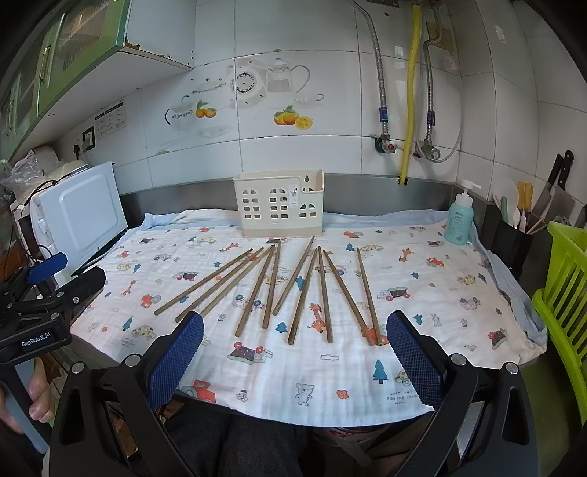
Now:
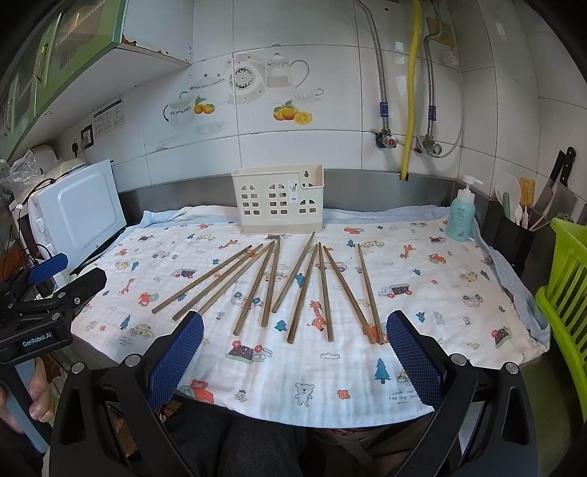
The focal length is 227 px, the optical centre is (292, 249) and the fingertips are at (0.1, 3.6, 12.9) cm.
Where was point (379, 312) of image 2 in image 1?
[378, 315]
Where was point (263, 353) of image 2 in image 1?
[264, 354]
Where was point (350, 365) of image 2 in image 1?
[349, 366]
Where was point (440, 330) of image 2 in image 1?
[437, 332]
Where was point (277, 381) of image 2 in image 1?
[278, 382]
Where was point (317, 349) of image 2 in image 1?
[317, 350]
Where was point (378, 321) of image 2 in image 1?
[376, 324]
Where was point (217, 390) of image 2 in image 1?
[219, 391]
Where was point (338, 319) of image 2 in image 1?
[337, 322]
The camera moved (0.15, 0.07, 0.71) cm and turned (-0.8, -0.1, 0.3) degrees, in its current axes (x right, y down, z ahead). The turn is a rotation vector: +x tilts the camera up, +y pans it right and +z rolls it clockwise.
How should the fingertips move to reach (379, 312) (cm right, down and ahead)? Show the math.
Match in image 1: (378, 315)
Lens distortion: small
Without the rotation = (378, 315) rotated by (0.8, 0.1, -0.3) degrees = (378, 311)
Parallax in x = 378 − 379 = -1 px, too small to triangulate
Depth by eye ≈ 29.3 cm
Right of the camera ≈ 12.2 cm
Down from the camera ≈ 8.9 cm
Offset = (right, down, depth) − fingertips = (12.2, 8.9, 29.3) − (0.1, 3.6, 12.9) = (12.1, 5.3, 16.4) cm
Between the fingers? no
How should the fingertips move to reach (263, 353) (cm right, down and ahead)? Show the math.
Match in image 1: (264, 354)
Lens distortion: small
Without the rotation = (264, 354) rotated by (0.8, 0.1, -0.3) degrees = (265, 350)
Parallax in y = 350 − 353 = -3 px, too small to triangulate
Depth by eye ≈ 25.1 cm
Right of the camera ≈ -3.5 cm
Down from the camera ≈ 12.5 cm
Offset = (right, down, depth) − fingertips = (-3.5, 12.5, 25.1) − (0.1, 3.6, 12.9) = (-3.6, 8.9, 12.2) cm
Between the fingers? no
